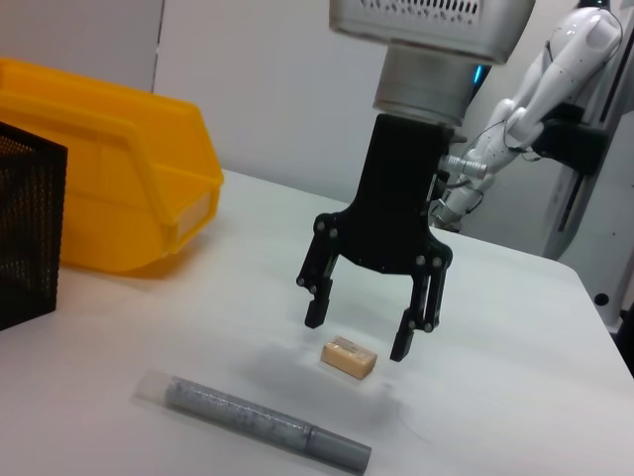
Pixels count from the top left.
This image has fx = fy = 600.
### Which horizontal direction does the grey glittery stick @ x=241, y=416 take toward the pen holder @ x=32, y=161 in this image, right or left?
left

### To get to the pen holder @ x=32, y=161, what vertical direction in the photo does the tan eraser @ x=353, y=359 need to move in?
up

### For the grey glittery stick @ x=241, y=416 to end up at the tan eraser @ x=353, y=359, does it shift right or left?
right

